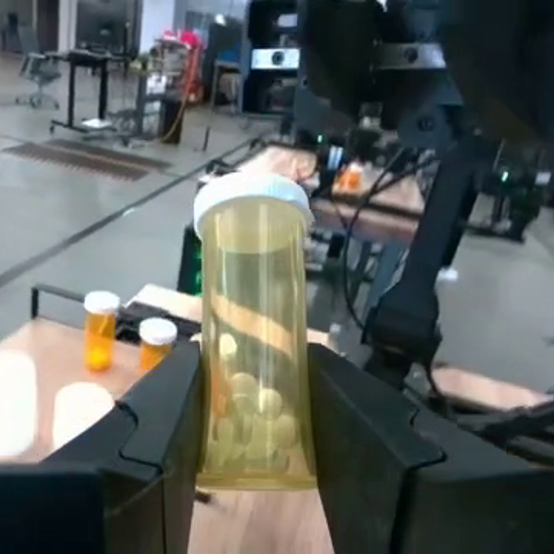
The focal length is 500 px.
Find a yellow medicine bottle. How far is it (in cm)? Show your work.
Pixel: (103, 302)
Edge pixels: (101, 291), (101, 371)
Apparent size = 371 - 291 = 80 px
Physical size: about 6.8 cm
Distance from the camera = focal length * physical size / apparent size = 500 * 6.8 / 80 = 42.5 cm
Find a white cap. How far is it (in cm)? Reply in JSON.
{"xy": [157, 330], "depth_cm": 36.7}
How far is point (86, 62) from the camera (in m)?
5.300
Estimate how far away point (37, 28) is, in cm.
521.1
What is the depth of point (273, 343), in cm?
9.9
